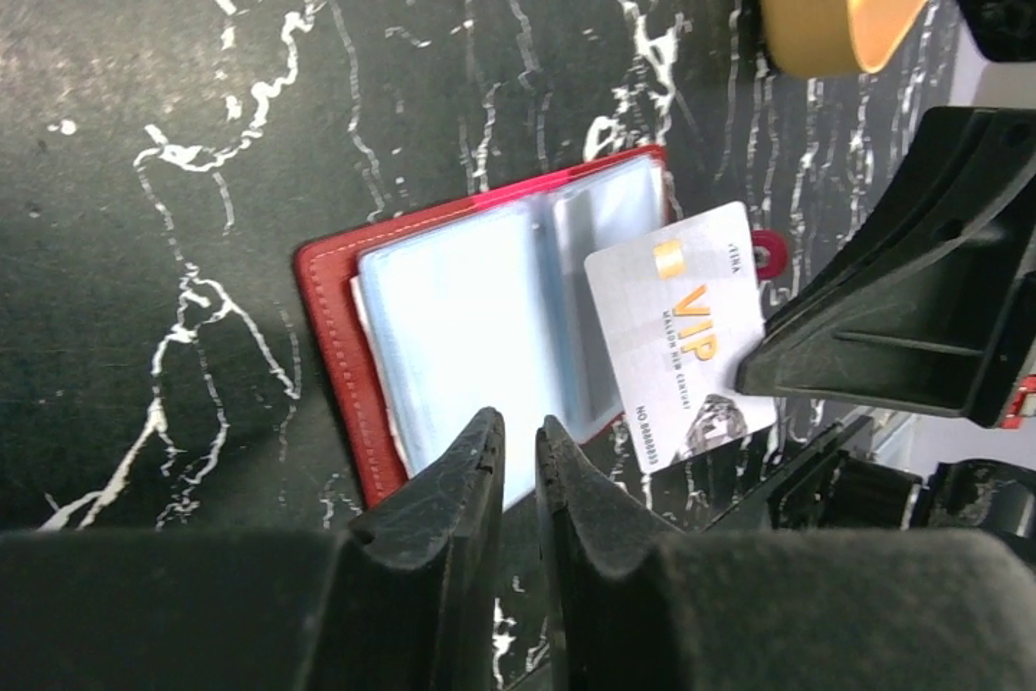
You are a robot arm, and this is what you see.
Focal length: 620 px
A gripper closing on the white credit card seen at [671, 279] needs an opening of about 2.1 inches.
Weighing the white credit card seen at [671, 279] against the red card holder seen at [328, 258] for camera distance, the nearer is the red card holder.
